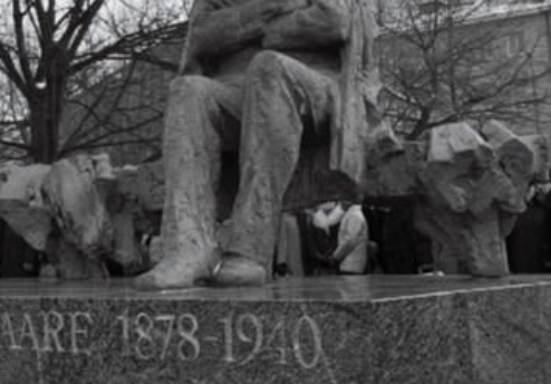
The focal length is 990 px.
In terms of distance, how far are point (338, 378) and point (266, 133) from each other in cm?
147

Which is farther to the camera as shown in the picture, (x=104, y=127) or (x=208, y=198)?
(x=104, y=127)

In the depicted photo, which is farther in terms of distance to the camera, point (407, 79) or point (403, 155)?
point (407, 79)

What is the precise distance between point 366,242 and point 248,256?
4513 mm

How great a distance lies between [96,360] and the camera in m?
3.70

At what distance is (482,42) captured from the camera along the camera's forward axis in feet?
64.2

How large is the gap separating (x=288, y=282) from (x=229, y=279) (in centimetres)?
93

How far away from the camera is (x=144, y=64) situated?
1294 centimetres

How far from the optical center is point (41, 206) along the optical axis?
6.36 metres

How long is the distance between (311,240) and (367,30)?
4216mm

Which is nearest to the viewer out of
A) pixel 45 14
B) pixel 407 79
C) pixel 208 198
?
pixel 208 198

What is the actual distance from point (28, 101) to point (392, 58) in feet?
32.8

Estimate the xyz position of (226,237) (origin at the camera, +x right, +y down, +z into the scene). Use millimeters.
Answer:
(-218, 202, 4442)

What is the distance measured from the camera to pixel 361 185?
485cm

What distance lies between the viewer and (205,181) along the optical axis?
4505mm

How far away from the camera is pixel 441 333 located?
340cm

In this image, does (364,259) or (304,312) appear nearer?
(304,312)

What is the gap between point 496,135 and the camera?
5382 mm

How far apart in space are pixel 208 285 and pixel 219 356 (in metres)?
0.87

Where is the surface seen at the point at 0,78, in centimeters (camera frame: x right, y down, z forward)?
(-714, -294, 2524)

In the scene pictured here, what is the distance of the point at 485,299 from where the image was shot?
12.2ft

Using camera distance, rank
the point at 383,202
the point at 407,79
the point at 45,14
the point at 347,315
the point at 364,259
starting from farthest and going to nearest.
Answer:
the point at 407,79 → the point at 45,14 → the point at 364,259 → the point at 383,202 → the point at 347,315

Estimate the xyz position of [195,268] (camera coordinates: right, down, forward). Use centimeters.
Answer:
(-34, 33, 424)
